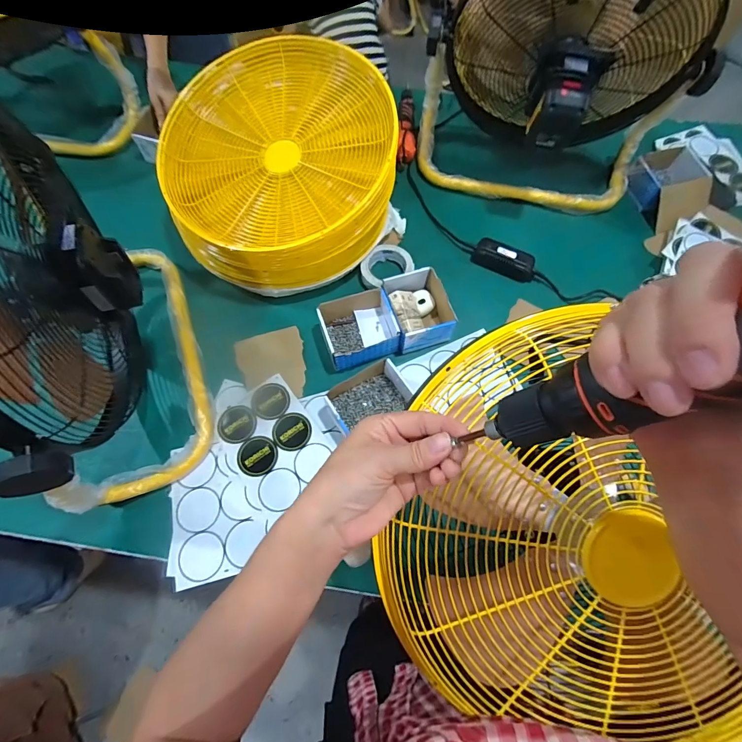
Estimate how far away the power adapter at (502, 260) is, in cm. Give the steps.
Edge pixels: (474, 248), (534, 272)
Actual size ≈ 14.0 cm
Apparent size = √((534 - 474)² + (272 - 248)²) = 65 px
Focal length ≈ 370 px
Depth = focal length · actual size / apparent size = 370 · 14.0 / 65 = 79.7 cm
